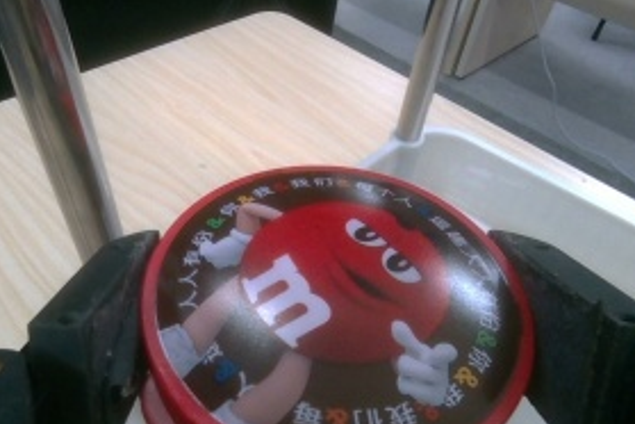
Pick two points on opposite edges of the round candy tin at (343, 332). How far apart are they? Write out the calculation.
Physical size ≈ 6.3 cm
Endpoints: (144, 332), (531, 332)
Size in pixels = 531 - 144 = 387 px
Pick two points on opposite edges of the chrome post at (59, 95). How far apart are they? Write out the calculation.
Physical size ≈ 1.3 cm
Endpoints: (23, 109), (83, 87)
Size in pixels = √((83 - 23)² + (109 - 87)²) = 64 px
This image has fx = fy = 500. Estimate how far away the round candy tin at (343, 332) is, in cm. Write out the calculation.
Depth = focal length × physical size / size in pixels = 500 × 6.3 / 387 = 8.1 cm
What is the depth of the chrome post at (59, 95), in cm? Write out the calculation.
Depth = focal length × physical size / size in pixels = 500 × 1.3 / 64 = 10.2 cm
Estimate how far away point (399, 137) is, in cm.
24.5
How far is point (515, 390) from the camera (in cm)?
7.5
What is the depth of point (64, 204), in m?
0.117
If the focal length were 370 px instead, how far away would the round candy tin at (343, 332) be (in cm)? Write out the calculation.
Depth = focal length × physical size / size in pixels = 370 × 6.3 / 387 = 6.0 cm
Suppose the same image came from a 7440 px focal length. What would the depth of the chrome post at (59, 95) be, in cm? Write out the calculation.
Depth = focal length × physical size / size in pixels = 7440 × 1.3 / 64 = 151.1 cm
